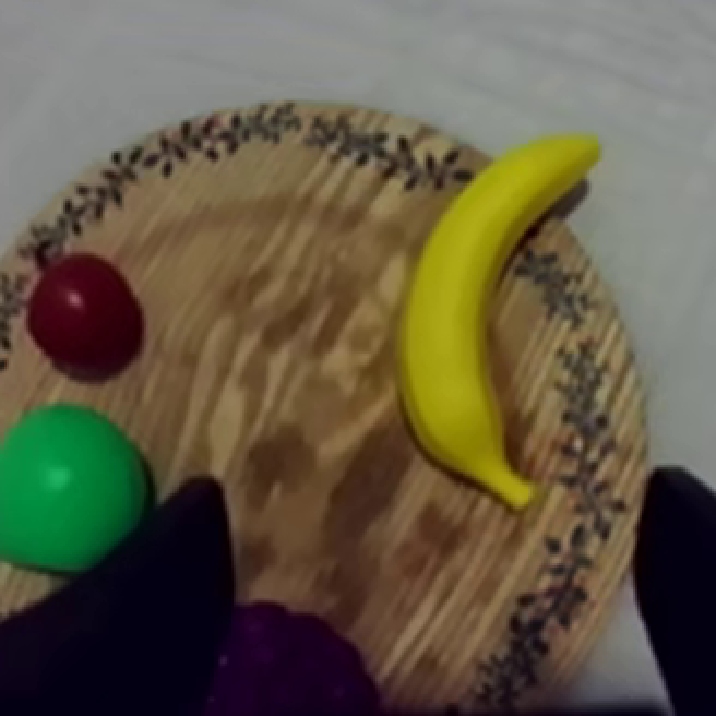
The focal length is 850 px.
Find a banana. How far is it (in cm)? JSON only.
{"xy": [468, 328], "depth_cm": 32.4}
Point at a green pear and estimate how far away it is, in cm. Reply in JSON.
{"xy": [60, 490], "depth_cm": 30.9}
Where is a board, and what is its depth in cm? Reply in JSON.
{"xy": [280, 306], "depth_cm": 37.4}
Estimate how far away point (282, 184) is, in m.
0.390
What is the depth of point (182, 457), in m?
0.359
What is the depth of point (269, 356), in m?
0.368
